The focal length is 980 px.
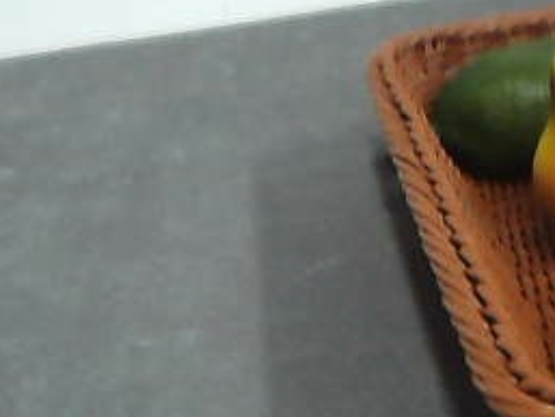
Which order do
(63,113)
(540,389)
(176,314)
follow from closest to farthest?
(540,389)
(176,314)
(63,113)

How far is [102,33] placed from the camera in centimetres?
73.3

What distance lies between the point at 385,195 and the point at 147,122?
189 millimetres

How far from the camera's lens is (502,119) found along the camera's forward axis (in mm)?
414

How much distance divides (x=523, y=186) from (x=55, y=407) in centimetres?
21.9

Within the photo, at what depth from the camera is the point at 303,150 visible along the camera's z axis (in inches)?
20.60

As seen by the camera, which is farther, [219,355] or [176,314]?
[176,314]

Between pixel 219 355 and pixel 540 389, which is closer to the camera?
pixel 540 389

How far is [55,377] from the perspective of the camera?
36.8 centimetres

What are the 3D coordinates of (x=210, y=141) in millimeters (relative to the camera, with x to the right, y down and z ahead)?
(-37, -37, 551)

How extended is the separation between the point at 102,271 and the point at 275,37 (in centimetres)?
30.8

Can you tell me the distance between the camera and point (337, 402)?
331 millimetres

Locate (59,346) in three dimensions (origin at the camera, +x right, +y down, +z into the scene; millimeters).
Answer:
(-87, 55, 387)

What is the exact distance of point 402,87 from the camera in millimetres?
405

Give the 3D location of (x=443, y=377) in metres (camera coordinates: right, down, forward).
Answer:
(0.057, 0.058, 0.334)

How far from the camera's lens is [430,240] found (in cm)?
29.5

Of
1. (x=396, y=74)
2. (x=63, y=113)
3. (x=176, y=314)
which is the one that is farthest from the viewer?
(x=63, y=113)

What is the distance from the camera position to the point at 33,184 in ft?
1.751

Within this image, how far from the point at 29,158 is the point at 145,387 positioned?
9.87 inches

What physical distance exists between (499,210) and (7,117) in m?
0.350

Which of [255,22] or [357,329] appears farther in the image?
[255,22]

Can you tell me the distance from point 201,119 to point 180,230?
137mm

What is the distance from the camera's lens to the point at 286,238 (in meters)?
0.438
